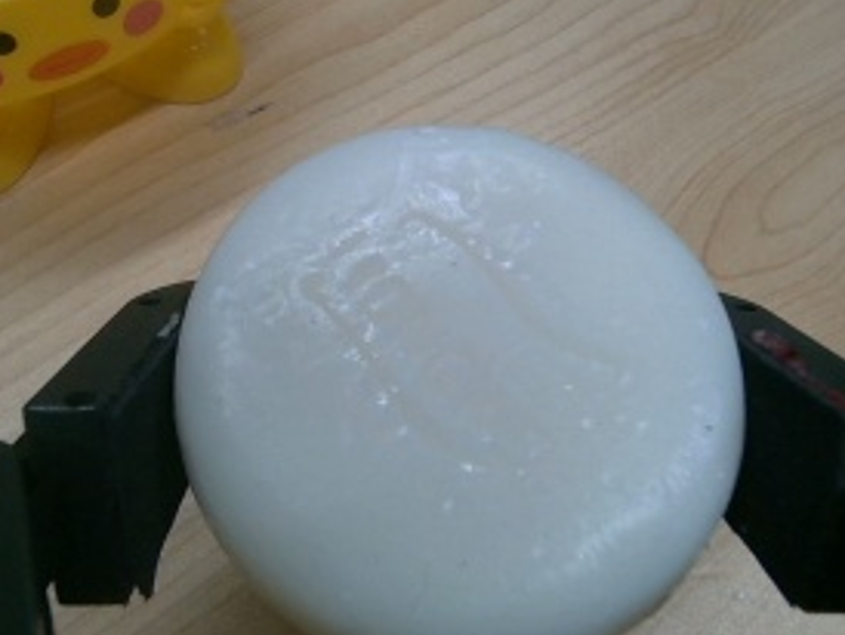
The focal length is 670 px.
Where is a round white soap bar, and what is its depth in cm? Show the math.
Location: (457, 383)
Opposite edges: (177, 393), (738, 393)
Apparent span = 738 - 177 = 561 px
Real span: about 6.1 cm
Depth = focal length * real span / apparent span = 670 * 6.1 / 561 = 7.3 cm
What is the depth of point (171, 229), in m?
0.17
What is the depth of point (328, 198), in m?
0.08
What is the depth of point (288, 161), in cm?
17.5
